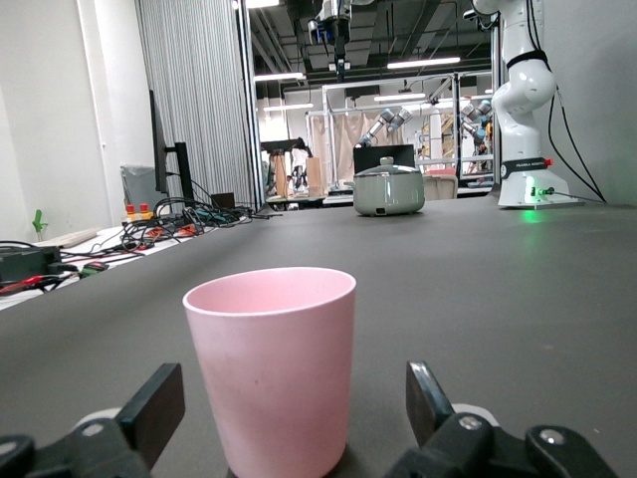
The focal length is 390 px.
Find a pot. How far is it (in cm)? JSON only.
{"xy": [388, 188], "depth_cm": 125.0}
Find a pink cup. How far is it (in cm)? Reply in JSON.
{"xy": [273, 329], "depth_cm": 13.8}
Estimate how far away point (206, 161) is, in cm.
308.0
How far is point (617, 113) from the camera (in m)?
1.00
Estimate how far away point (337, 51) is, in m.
1.18
